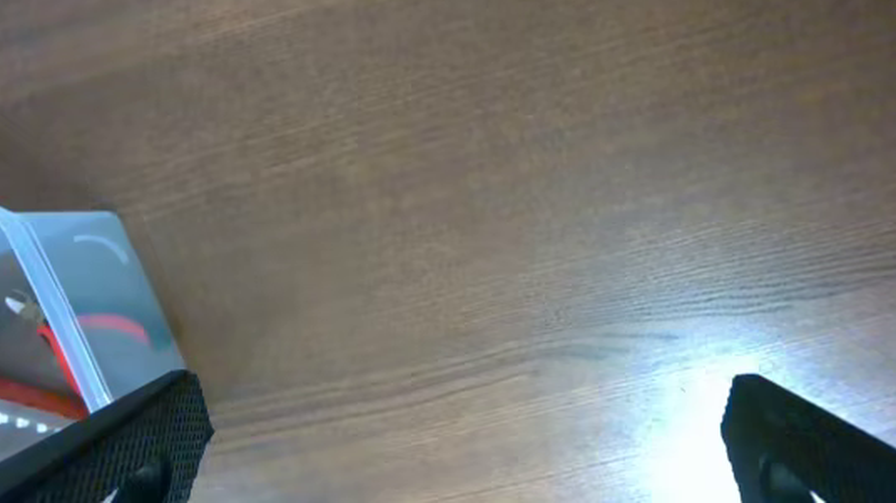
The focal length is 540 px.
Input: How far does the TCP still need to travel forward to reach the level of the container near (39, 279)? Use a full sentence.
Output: Moving straight along its axis, the tool tip reaches the level of the container near (39, 279) after 15.5 centimeters.
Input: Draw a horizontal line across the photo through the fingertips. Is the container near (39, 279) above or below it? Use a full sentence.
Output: The container near (39, 279) appears above the fingertips in the photo.
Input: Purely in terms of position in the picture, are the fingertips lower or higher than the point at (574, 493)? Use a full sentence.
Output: In the picture, the fingertips appear higher than the point at (574, 493).
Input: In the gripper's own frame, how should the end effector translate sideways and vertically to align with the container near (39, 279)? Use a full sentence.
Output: To center the container near (39, 279) on the tool axis, the gripper moves 21.2 centimeters to the left and 7.7 centimeters down.
